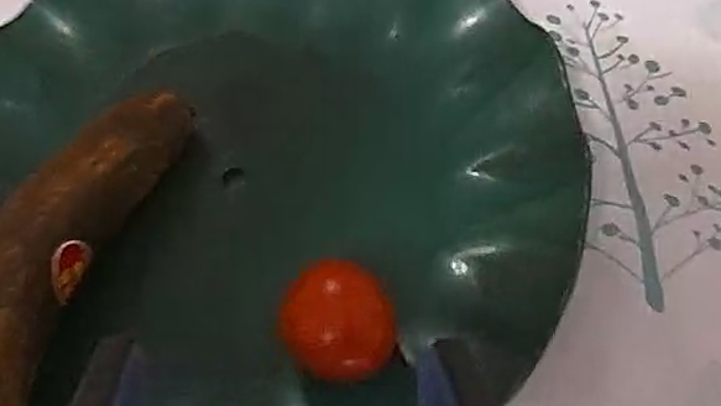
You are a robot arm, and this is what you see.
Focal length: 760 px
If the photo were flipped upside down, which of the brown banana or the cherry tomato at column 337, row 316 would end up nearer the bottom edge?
the brown banana

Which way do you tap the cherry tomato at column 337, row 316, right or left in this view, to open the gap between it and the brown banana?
right

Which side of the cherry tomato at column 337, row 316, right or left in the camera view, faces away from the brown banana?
right

